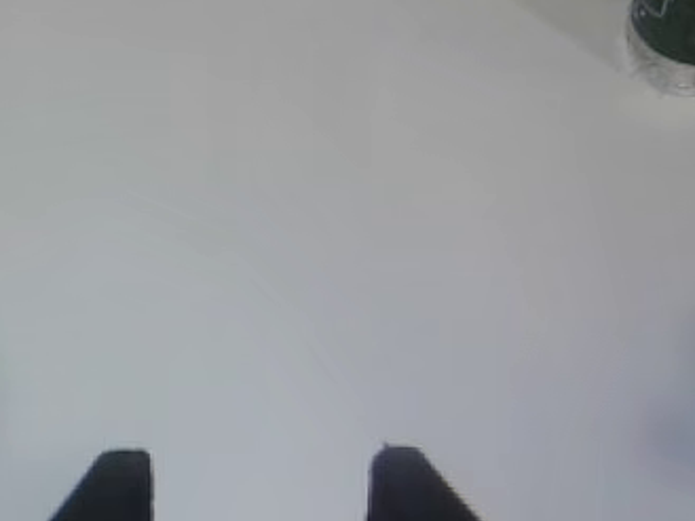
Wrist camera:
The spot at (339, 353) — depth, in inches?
18 in.
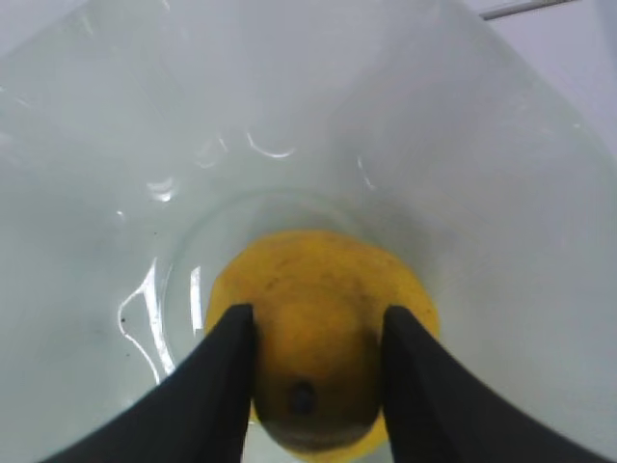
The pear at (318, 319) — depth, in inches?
4 in.
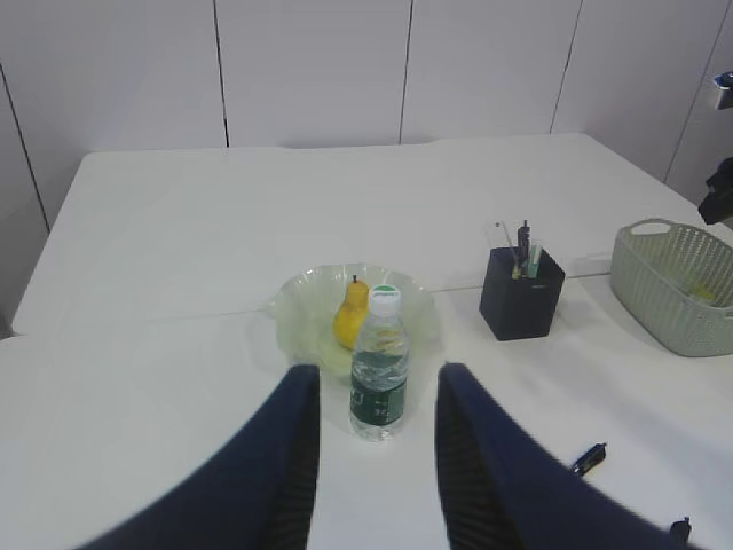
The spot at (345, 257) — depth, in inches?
36 in.
